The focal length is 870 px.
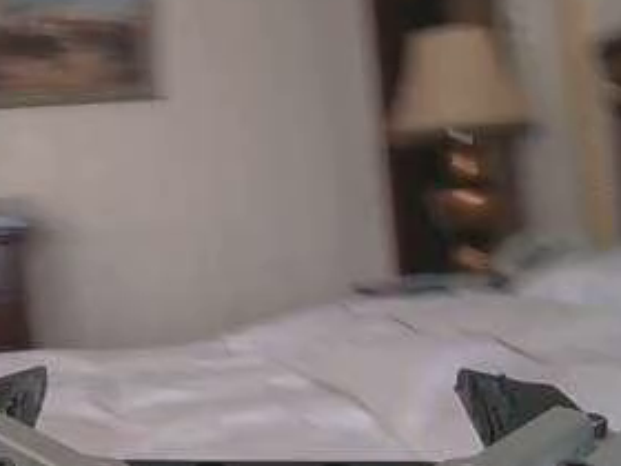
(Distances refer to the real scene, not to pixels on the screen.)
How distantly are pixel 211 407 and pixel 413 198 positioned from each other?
287.1 cm

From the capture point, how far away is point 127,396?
1.213 meters

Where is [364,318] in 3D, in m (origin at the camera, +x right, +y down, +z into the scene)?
(0.079, 0.130, 1.356)

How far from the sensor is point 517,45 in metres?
2.735

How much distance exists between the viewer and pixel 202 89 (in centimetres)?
375.8

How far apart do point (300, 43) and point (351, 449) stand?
10.557ft

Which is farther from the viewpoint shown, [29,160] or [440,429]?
[29,160]

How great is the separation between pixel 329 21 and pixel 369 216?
900 mm

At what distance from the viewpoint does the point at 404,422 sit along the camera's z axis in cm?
86.1

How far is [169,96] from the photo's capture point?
12.199ft

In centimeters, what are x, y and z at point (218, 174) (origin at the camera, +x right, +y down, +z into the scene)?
(-40.8, -25.8, 377.6)

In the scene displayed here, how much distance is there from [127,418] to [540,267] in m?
1.462

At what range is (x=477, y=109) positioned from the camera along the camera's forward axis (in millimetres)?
2486

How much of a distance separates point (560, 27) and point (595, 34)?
0.169m

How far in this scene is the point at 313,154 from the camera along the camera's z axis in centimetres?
389.1

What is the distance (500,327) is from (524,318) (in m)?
0.087

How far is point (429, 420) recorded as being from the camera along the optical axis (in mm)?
837

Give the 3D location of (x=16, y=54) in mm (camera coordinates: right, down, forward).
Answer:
(-1242, -754, 3524)

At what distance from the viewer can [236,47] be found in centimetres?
380.0
